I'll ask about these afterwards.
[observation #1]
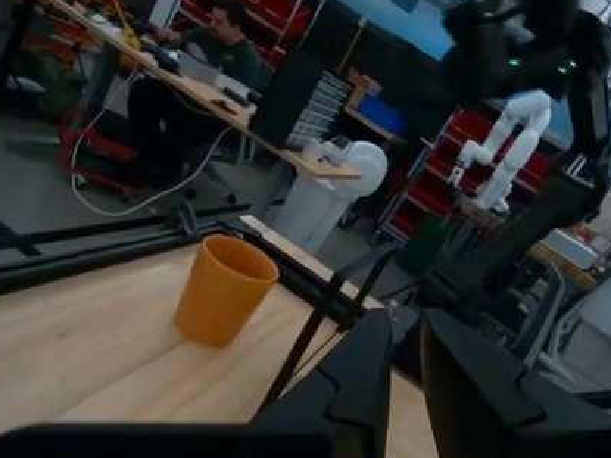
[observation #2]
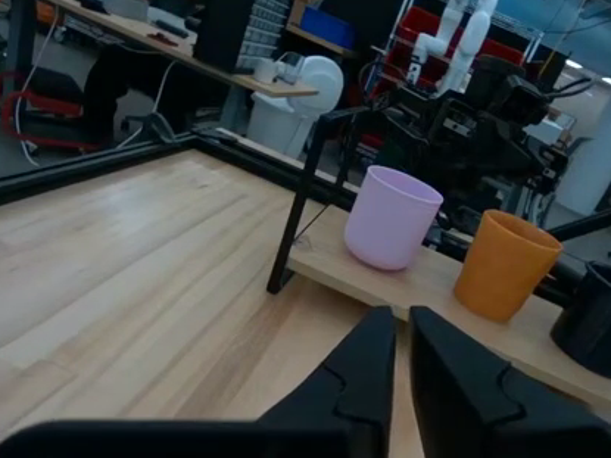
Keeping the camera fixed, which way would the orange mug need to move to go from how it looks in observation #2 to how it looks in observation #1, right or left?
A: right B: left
B
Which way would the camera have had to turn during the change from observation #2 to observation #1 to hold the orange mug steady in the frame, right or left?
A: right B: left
B
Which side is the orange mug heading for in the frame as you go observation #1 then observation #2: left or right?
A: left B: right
B
